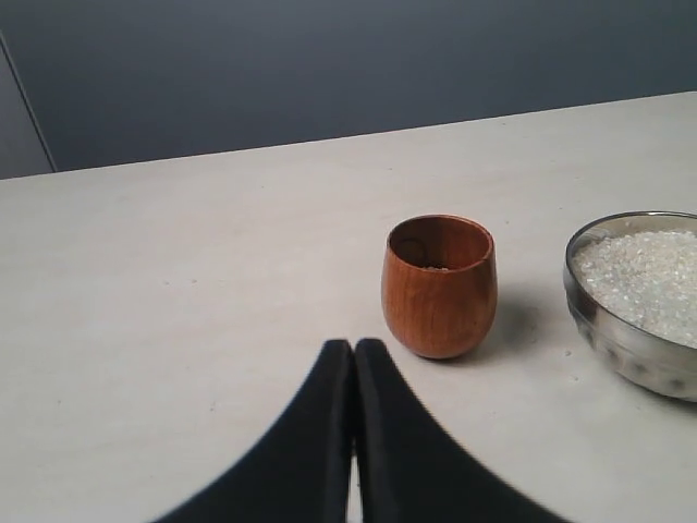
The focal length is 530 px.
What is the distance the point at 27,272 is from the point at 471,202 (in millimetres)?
421

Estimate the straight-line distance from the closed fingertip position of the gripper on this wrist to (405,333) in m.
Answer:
0.228

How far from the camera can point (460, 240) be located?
0.369 metres

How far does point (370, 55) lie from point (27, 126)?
57.2cm

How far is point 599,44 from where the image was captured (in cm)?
97.4

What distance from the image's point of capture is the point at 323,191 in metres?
0.584

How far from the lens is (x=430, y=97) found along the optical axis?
0.972 meters

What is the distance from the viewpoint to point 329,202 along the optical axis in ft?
1.843

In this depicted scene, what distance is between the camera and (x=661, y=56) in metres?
1.004

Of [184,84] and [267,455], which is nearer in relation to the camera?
[267,455]

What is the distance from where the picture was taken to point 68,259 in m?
0.498

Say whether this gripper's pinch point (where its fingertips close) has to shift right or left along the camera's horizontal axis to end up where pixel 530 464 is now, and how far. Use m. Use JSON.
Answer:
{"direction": "right", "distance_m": 0.098}

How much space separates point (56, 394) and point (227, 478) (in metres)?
0.350

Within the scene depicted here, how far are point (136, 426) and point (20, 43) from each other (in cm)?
73.5

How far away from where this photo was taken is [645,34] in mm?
978

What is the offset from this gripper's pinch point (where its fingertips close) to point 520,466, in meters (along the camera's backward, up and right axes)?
(-0.174, -0.093, 0.092)

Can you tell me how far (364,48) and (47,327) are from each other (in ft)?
2.220

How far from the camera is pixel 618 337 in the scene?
29.5 cm

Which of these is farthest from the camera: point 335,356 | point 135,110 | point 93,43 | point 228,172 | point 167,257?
point 135,110

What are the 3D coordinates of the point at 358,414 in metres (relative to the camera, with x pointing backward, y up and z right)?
(-0.094, -0.031, 0.002)

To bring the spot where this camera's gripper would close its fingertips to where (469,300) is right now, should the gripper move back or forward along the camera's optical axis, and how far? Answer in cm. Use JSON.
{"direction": "forward", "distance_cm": 20.2}

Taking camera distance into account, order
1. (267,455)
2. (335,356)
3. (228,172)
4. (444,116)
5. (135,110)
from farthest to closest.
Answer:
(444,116), (135,110), (228,172), (335,356), (267,455)

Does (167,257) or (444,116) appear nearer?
(167,257)

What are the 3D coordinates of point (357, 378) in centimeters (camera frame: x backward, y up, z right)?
(-9.6, -2.5, 0.2)

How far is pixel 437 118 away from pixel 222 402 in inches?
30.30

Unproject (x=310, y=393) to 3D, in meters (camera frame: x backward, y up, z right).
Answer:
(-0.090, -0.026, -0.006)

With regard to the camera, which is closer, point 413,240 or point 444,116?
point 413,240
